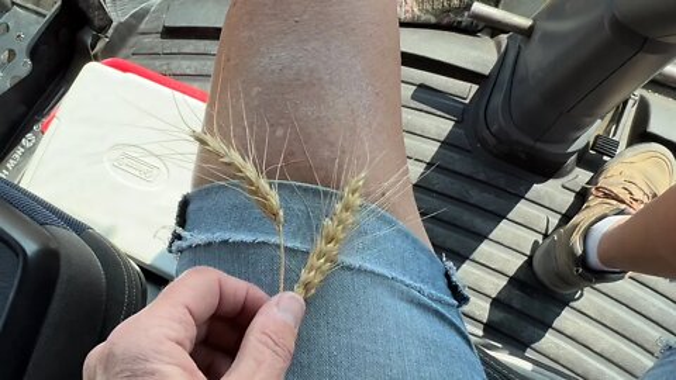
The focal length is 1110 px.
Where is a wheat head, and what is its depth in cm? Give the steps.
Pixel: (331, 238)
Opposite edges: (303, 297), (364, 175)
Size in the image = √((364 − 303)² + (297 − 175)²) = 136 px
Actual size ≈ 7.5 cm
Depth = focal length × actual size / size in the image = 1110 × 7.5 / 136 = 61.2 cm
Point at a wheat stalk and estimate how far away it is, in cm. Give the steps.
Pixel: (249, 186)
Opposite edges: (202, 131), (283, 290)
Size in the image = √((283 − 202)² + (290 − 131)²) = 178 px
Actual size ≈ 9.9 cm
Depth = focal length × actual size / size in the image = 1110 × 9.9 / 178 = 61.7 cm
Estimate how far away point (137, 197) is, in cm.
85.3
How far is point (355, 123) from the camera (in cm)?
68.5
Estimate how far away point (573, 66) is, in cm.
79.0
